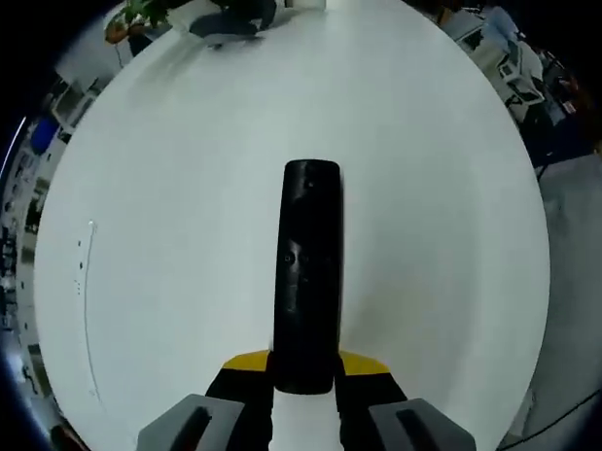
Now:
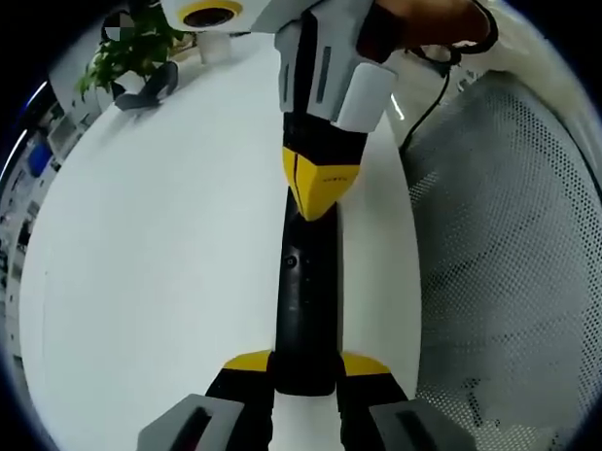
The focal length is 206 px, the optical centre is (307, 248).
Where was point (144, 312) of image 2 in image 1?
[416, 321]
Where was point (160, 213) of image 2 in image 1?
[410, 191]
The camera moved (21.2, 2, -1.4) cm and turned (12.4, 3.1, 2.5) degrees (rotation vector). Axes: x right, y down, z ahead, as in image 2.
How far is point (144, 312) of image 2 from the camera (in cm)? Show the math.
Match in image 1: (416, 321)
Lens distortion: too large to triangulate
Depth ≈ 12.8 cm
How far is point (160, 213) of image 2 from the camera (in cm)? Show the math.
Match in image 1: (410, 191)
Lens distortion: too large to triangulate
Depth ≈ 16.2 cm
